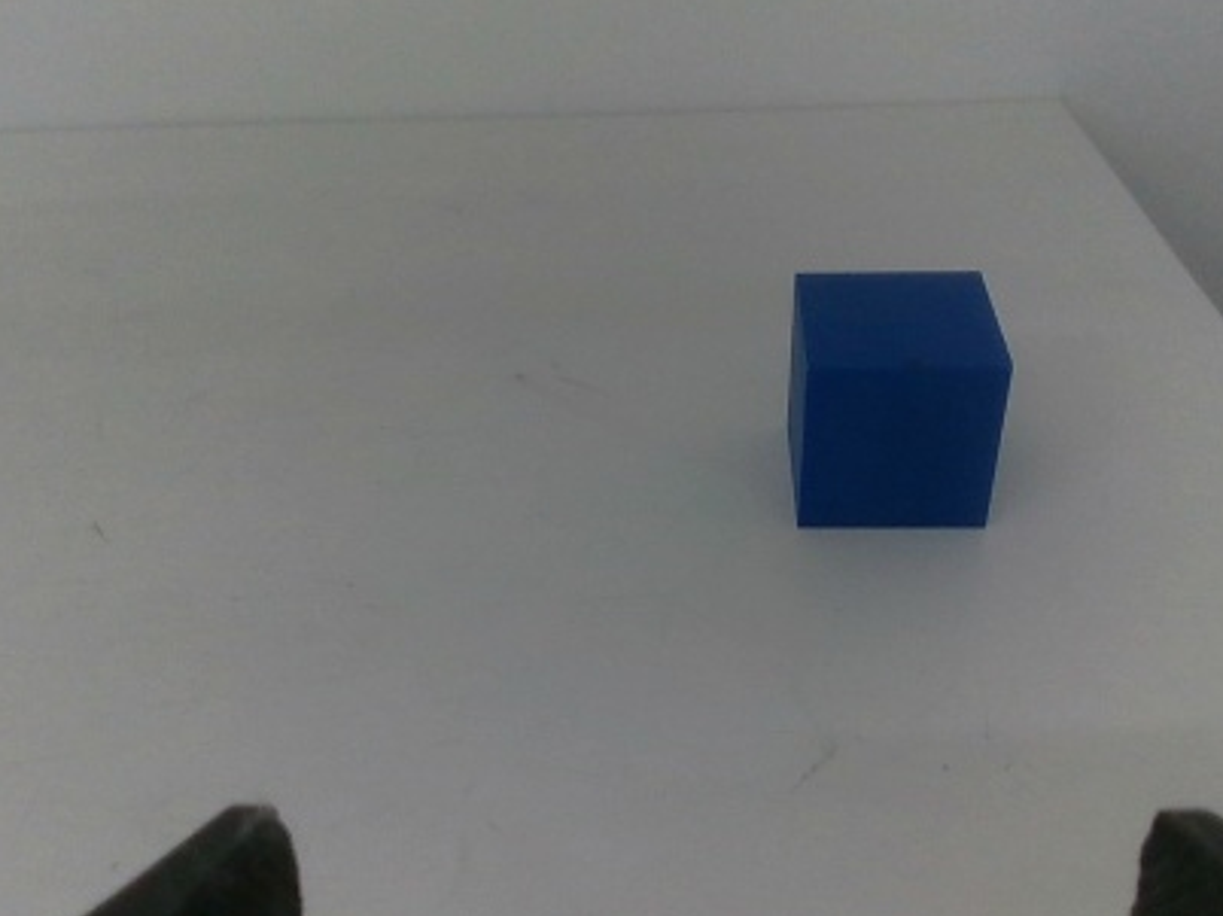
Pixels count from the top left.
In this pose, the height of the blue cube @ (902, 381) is 5.0 cm.
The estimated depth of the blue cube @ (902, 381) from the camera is 34.3 cm.
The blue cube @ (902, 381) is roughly 5.4 cm across.
